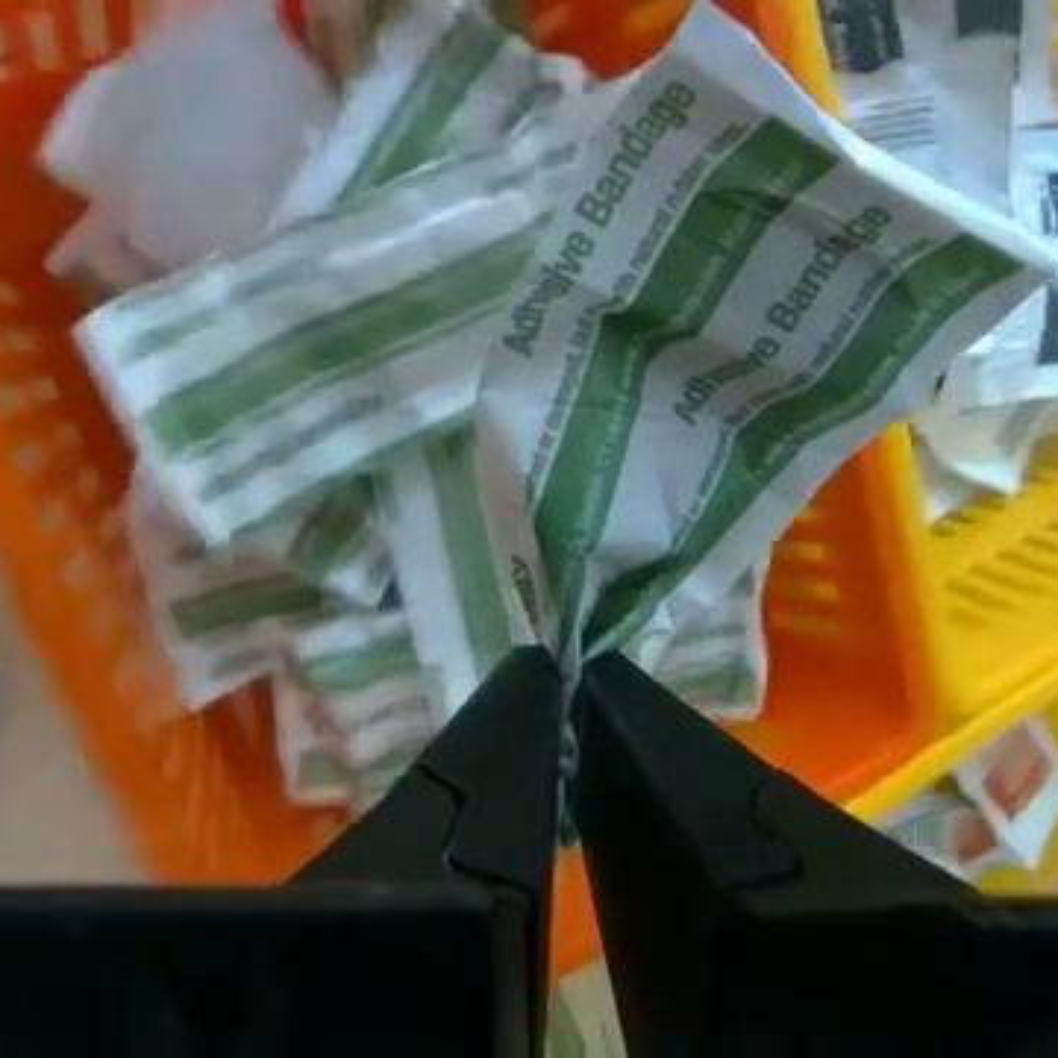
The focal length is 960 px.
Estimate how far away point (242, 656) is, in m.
0.147
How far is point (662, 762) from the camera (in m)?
0.076
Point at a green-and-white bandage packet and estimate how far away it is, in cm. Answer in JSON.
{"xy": [753, 295], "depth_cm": 9.5}
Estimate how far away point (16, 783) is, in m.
0.155
